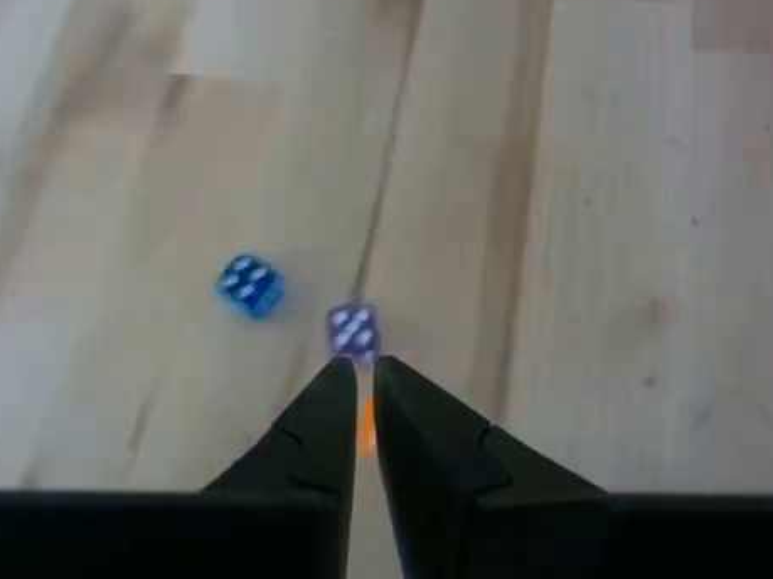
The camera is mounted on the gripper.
**Question:** Sliding the camera sideways to get the blue die at (250, 281) out of the shot quickest, which way should it move, right or left?
**Answer:** right

**Question:** After a pan to centre the blue die at (250, 281) that stops halfway, on which side of centre does the blue die at (250, 281) remain, left or right?
**Answer:** left

